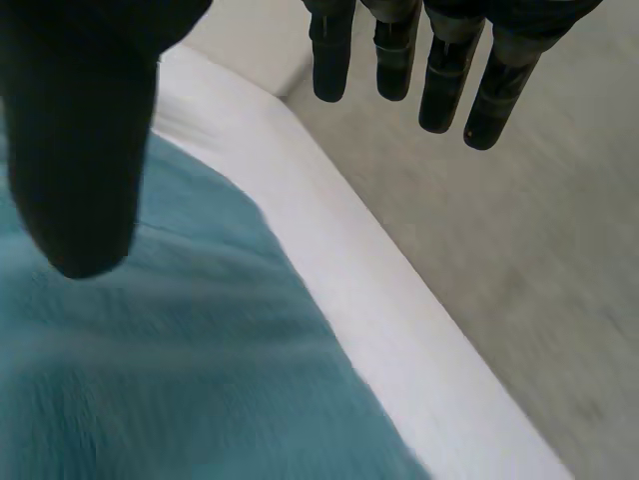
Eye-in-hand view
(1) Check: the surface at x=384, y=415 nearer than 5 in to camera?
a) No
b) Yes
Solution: a) No
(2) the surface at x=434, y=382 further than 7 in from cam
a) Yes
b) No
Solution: a) Yes
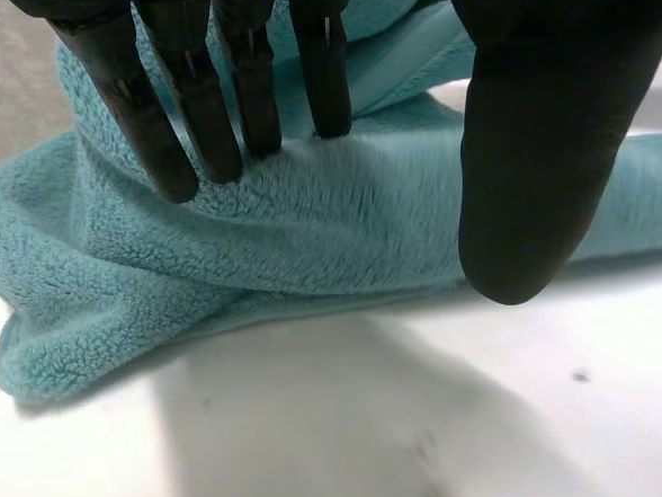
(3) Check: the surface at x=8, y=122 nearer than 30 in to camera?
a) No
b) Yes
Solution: b) Yes
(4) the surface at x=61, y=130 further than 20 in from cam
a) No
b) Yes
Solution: b) Yes
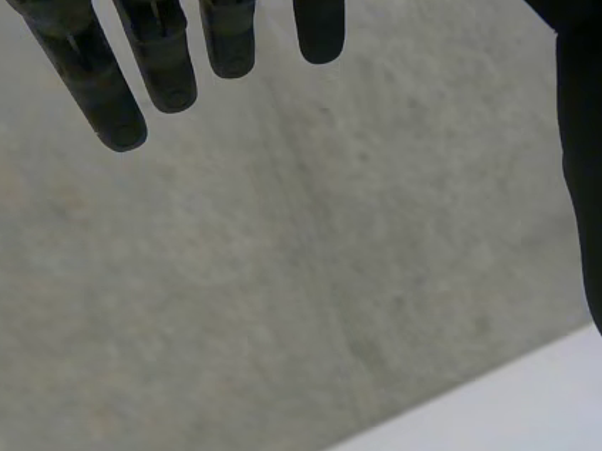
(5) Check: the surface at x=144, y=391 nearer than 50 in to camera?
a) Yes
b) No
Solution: a) Yes
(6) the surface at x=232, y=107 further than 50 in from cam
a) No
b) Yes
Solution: a) No
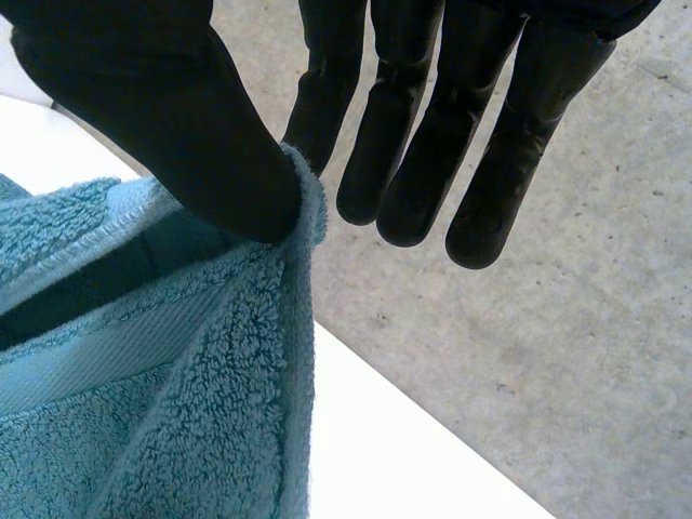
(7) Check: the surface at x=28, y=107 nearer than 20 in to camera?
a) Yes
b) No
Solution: b) No
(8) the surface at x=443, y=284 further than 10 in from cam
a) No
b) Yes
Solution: b) Yes
